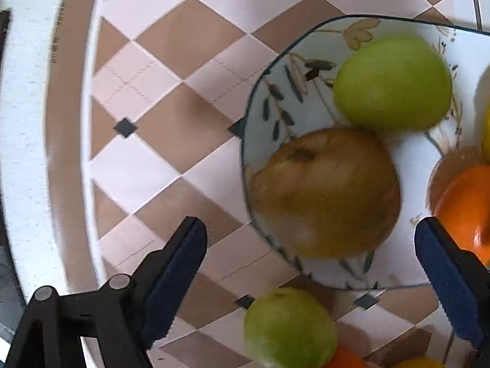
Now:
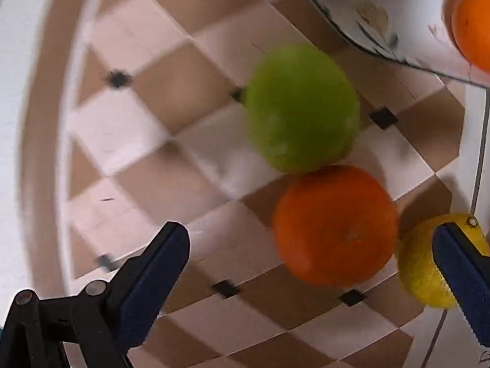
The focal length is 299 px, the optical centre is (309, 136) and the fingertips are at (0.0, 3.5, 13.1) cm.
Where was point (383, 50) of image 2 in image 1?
[356, 279]
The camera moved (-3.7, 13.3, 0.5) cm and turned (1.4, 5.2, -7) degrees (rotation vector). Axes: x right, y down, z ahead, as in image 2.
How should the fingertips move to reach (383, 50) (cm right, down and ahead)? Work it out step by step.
Match in image 1: (356, 279)
Lens distortion: too large to triangulate
Estimated depth ≈ 15.5 cm
Right of the camera ≈ 4.1 cm
Down from the camera ≈ -4.7 cm
Offset = (right, down, depth) - fingertips = (4.1, -4.7, 15.5) - (0.0, 3.5, 13.1) = (4.1, -8.2, 2.4) cm
Would closing now pinch that exact spot? no
